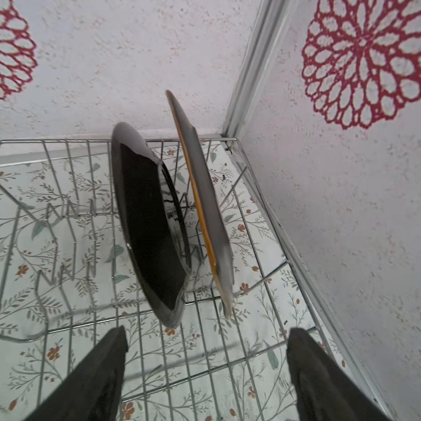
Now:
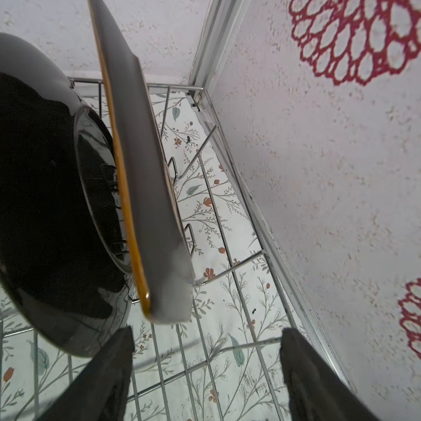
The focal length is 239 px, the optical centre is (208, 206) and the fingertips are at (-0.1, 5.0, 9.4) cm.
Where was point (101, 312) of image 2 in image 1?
[171, 304]
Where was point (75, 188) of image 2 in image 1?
[162, 210]
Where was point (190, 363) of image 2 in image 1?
[231, 362]
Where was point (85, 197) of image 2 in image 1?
[165, 216]
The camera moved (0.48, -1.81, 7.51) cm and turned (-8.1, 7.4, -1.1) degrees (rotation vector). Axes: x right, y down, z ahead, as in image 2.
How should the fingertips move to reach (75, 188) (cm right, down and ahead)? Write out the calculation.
Match in image 1: (162, 210)
Lens distortion: small
Corrected for the turn = (162, 210) rotated by (8.1, -7.4, 1.1) degrees = (129, 174)
Parallax in x = 129 − 75 = 54 px
Pixels from centre = 129 − 208 = -79 px
Depth = (focal length × move right − pixels from centre × move ahead) / parallax = (239 × 0.48 − (-79) × 7.51) / 54 = (114.72 − (-593.29)) / 54 = 708.01 / 54 = 13.1 cm
Right of the camera = (x − centre x) × depth / focal length = (75 − 208) × 13.1 / 239 = -7.3 cm
Down from the camera = (y − centre y) × depth / focal length = (188 − 206) × 13.1 / 239 = -1.0 cm
From the fingertips = (right, down, depth) − fingertips = (-7.3, -1.0, 13.1) − (-0.1, 5.0, 9.4) = (-7.2, -6.0, 3.7) cm
Is that point where the fingertips would close? no
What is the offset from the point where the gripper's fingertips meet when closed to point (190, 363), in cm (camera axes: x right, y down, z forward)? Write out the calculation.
Match in image 1: (231, 362)
Lens distortion: small
Corrected for the turn = (231, 362) rotated by (8.1, -7.4, 1.1) degrees = (197, 317)
Parallax in y = 317 − 363 = -46 px
Pixels from centre = 317 − 206 = 111 px
Depth = (focal length × move down − pixels from centre × move ahead) / parallax = (239 × (-1.81) − 111 × 7.51) / (-46) = (-432.59 − 833.61) / (-46) = -1266.2 / (-46) = 27.5 cm
Right of the camera ≈ -2.1 cm
Down from the camera ≈ 17.0 cm
From the fingertips = (right, down, depth) − fingertips = (-2.1, 17.0, 27.5) − (-0.1, 5.0, 9.4) = (-2.0, 12.0, 18.1) cm
Is that point where the fingertips would close? no
